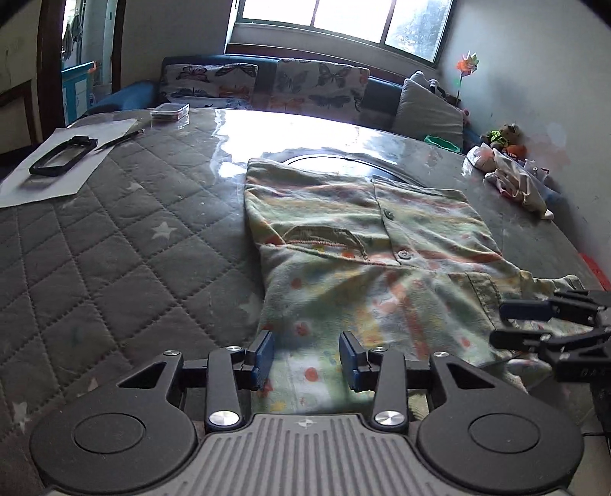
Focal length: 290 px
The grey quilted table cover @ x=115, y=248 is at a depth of 0.20 metres.
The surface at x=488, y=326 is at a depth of 0.21 metres.
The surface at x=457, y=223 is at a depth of 0.35 metres.
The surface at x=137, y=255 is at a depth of 0.20 metres.
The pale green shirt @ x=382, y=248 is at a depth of 0.27 metres.
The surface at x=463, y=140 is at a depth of 1.82 metres.
